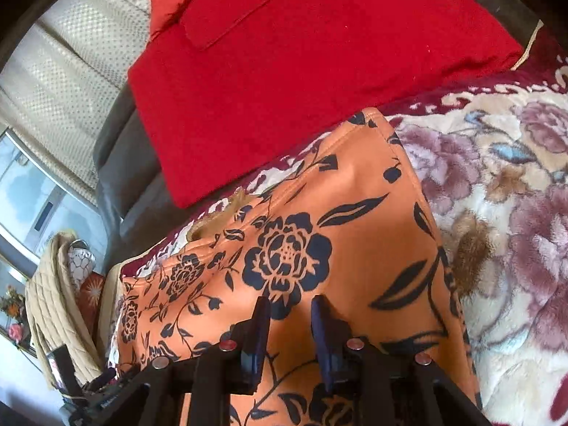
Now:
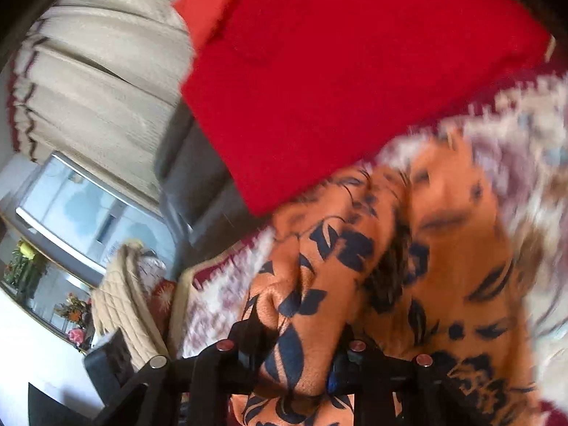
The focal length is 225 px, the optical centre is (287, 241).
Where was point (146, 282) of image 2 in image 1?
[75, 275]
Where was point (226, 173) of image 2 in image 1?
[157, 166]
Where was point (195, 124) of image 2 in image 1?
[136, 111]
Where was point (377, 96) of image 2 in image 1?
[314, 93]
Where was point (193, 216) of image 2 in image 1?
[125, 208]
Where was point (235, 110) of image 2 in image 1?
[174, 99]
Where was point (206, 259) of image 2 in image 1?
[135, 254]
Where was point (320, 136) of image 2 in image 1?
[250, 131]
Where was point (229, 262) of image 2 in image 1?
[153, 256]
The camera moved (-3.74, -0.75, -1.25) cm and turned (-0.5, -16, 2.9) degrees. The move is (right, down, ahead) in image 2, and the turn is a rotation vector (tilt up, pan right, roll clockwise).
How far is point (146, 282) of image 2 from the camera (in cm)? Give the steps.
In image 1: (75, 275)
Lens distortion: too large to triangulate
Depth: about 71.6 cm
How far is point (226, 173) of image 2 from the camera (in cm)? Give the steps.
In image 1: (157, 166)
Lens distortion: too large to triangulate
Depth: about 62.3 cm
